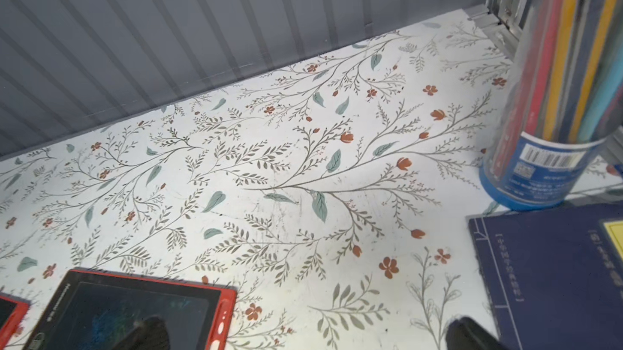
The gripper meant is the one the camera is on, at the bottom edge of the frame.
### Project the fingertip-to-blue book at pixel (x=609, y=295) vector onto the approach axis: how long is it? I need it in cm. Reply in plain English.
Roughly 7.6 centimetres ahead of the tips.

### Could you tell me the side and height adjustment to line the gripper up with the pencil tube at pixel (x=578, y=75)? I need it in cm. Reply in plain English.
Needs 14.3 centimetres right and 6.0 centimetres up to point at the pencil tube at pixel (x=578, y=75).

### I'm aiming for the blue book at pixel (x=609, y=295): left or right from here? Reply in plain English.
From what I can see, right.

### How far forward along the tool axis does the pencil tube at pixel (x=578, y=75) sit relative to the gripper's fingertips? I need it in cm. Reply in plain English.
About 9.9 centimetres along the axis.

